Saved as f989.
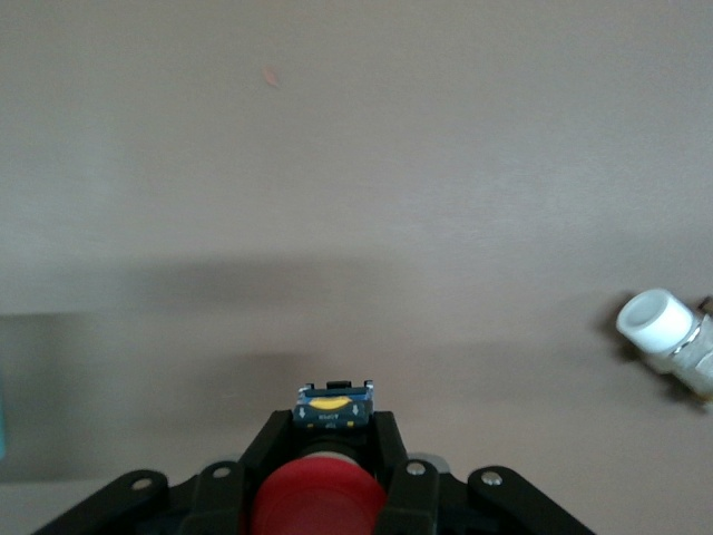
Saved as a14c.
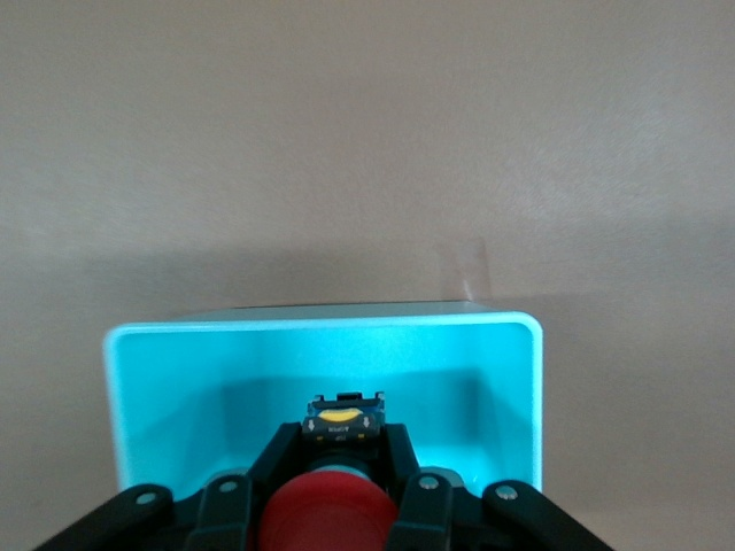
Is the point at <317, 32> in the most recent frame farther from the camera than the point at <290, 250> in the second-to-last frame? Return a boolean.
false

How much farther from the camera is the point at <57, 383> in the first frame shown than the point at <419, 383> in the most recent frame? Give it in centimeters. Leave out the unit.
6.1

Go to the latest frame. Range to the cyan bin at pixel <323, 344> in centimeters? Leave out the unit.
21.5

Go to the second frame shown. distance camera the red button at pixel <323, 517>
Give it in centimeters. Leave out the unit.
9.8

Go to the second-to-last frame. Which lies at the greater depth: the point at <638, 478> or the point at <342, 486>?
point at <638, 478>

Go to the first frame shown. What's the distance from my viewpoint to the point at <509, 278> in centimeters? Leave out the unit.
27.2

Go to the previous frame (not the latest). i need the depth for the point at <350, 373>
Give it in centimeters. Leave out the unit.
27.7

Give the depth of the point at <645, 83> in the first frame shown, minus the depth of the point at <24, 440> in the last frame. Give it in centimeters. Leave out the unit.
3.5

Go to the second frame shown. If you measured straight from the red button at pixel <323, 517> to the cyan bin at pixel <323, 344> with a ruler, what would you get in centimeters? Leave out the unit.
12.0

